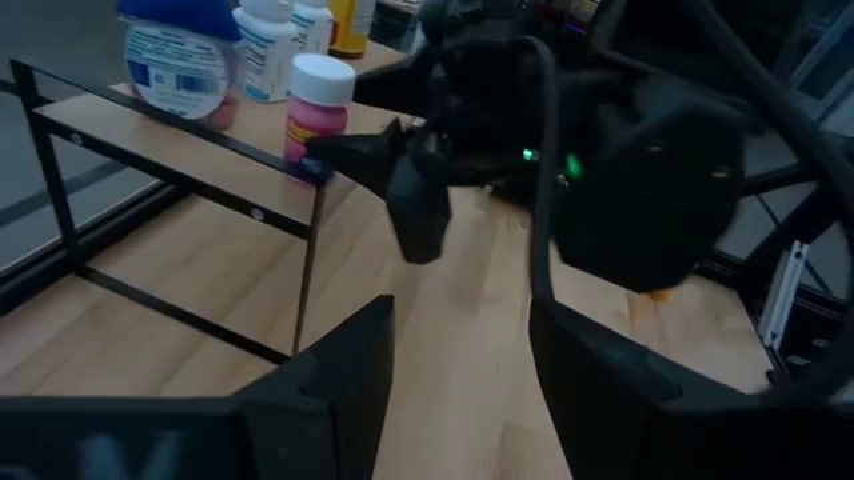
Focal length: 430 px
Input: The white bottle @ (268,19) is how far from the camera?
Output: 33.2 centimetres
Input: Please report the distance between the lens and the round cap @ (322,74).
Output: 25.5 centimetres
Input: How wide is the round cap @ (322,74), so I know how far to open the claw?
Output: 3.7 centimetres
